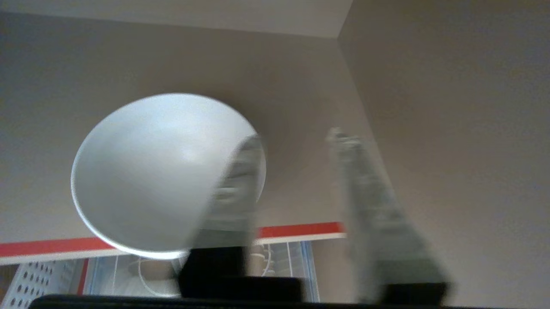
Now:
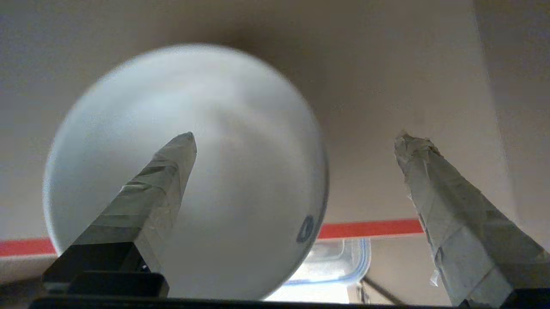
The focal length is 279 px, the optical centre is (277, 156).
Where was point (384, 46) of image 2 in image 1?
[307, 113]
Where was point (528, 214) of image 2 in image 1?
[407, 211]
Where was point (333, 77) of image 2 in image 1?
[274, 130]
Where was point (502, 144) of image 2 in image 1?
[387, 170]
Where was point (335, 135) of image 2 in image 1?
[276, 167]
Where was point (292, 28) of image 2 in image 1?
[246, 101]
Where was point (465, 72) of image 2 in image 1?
[360, 129]
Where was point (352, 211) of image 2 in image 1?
[290, 218]
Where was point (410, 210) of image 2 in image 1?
[332, 216]
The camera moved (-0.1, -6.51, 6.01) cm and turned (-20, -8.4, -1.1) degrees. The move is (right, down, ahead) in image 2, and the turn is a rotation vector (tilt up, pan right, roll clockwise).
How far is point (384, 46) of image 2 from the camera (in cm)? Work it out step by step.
In image 1: (307, 113)
Lens distortion: small
With the camera's turn undone = (307, 113) rotated by (20, 8.4, 1.1) degrees = (359, 1)
Disparity in y = 1 - 46 = -45 px
Pixels from centre = 1 - 156 = -155 px
Depth = (focal length * move down - pixels from centre * move ahead) / disparity = (279 * (-6.51) - (-155) * 6.01) / (-45) = (-1816.29 - (-931.55)) / (-45) = -884.74 / (-45) = 19.7 cm
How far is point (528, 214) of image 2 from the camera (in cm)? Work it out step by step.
In image 1: (407, 211)
Lens distortion: small
With the camera's turn undone = (407, 211) rotated by (20, 8.4, 1.1) degrees = (459, 116)
Disparity in y = 116 - 214 = -98 px
Pixels from centre = 116 - 156 = -40 px
Depth = (focal length * move down - pixels from centre * move ahead) / disparity = (279 * (-6.51) - (-40) * 6.01) / (-98) = (-1816.29 - (-240.4)) / (-98) = -1575.89 / (-98) = 16.1 cm
